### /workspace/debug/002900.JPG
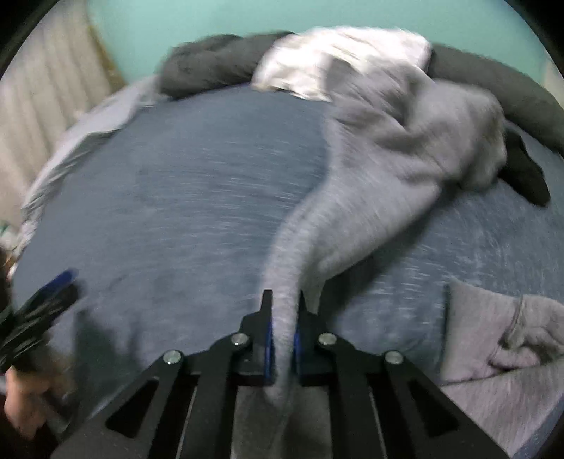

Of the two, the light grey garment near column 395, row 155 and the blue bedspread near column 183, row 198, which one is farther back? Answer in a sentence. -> It would be the blue bedspread.
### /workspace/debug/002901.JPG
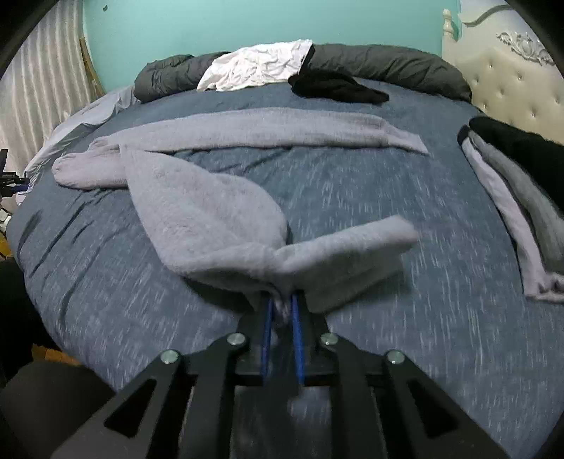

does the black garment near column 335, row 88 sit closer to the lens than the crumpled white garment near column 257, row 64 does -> yes
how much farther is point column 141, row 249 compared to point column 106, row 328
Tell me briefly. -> Approximately 0.061 meters.
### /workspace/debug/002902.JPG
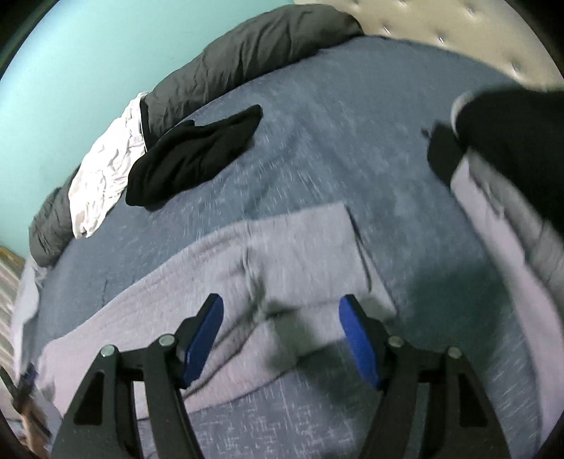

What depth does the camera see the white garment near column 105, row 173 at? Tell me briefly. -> Looks like 0.512 meters.
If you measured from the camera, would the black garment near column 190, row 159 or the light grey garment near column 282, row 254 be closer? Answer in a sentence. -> The light grey garment is nearer.
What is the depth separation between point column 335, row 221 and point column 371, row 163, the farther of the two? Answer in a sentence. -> The gap is 0.026 meters.
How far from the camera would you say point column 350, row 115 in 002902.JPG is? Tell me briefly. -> Somewhere near 0.247 meters.
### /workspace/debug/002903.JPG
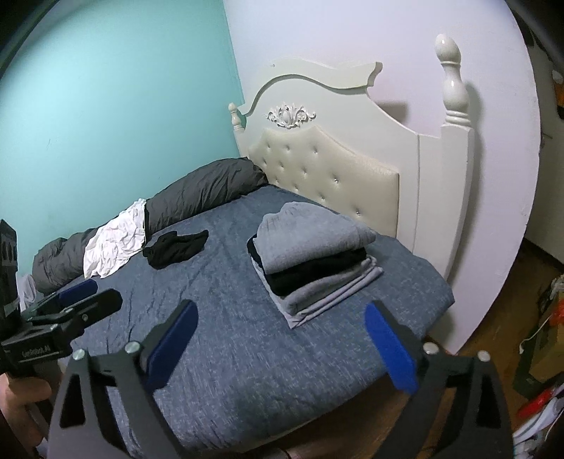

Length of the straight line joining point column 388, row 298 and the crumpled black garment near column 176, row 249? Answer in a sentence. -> I get 0.798 meters.
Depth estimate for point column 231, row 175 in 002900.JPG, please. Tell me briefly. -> Roughly 0.287 meters.
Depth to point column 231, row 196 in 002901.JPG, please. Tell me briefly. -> 0.213 meters from the camera.
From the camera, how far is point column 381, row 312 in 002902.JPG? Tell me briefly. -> Depth: 0.125 meters.
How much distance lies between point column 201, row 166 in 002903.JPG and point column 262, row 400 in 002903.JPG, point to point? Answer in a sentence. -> I'd say 1.477 meters.
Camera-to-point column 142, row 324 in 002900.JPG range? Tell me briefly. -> Roughly 0.190 meters.
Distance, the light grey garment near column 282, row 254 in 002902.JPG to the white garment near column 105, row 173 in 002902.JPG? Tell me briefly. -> 0.715 meters or so.
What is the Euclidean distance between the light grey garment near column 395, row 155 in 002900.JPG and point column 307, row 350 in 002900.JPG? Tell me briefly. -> ~0.182 meters
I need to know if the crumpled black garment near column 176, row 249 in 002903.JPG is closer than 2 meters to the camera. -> yes
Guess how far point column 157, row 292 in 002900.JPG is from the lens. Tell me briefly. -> Looks like 0.206 meters.
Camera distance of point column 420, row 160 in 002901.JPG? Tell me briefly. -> Depth: 0.268 meters.
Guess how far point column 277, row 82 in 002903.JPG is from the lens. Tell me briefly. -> 0.728 meters.
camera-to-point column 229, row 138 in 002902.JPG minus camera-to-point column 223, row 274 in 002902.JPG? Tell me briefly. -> Roughly 0.139 meters farther from the camera.
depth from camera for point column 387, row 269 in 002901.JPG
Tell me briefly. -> Estimated at 0.145 meters.
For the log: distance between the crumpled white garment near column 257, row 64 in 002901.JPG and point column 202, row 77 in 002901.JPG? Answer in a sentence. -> It's about 0.277 meters.
